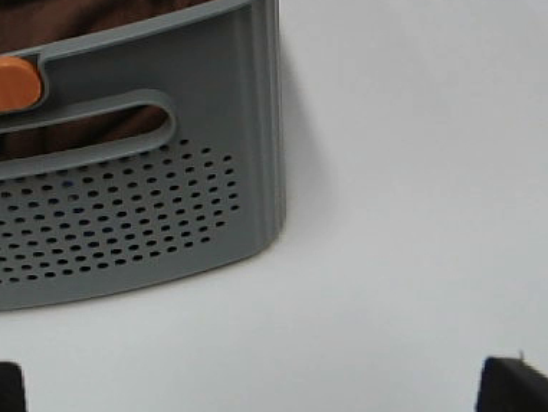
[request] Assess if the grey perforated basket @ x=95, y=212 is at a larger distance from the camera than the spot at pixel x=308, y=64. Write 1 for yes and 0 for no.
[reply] 0
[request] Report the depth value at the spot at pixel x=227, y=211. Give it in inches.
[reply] About 16.2 inches.
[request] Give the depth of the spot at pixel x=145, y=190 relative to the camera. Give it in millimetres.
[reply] About 375 millimetres.
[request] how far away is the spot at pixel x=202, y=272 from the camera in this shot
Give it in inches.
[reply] About 17.9 inches.
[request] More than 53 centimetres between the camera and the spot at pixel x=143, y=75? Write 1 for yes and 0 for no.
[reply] 0
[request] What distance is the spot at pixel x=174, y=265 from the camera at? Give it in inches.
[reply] About 17.1 inches.
